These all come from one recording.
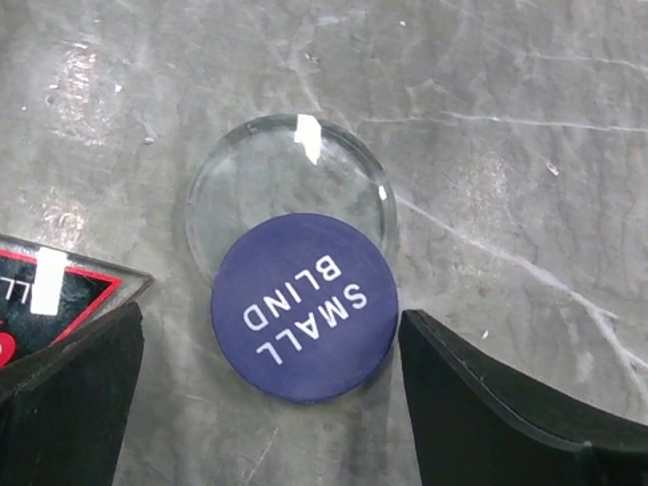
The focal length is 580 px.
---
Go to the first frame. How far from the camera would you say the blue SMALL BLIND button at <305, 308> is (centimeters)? 14.4
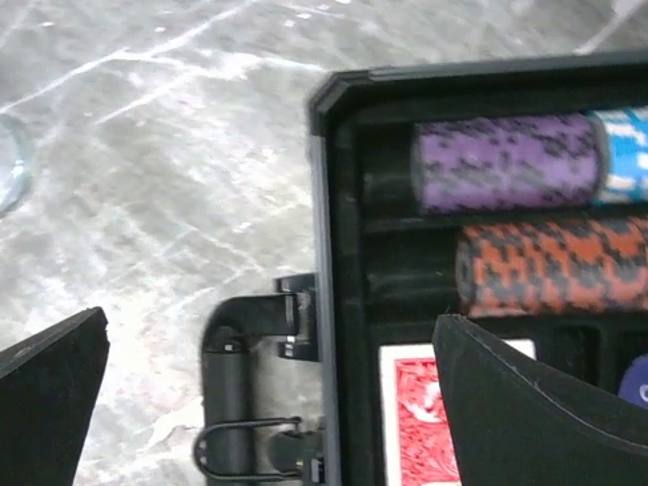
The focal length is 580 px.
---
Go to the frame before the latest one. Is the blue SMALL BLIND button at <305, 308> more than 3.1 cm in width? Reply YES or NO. YES.
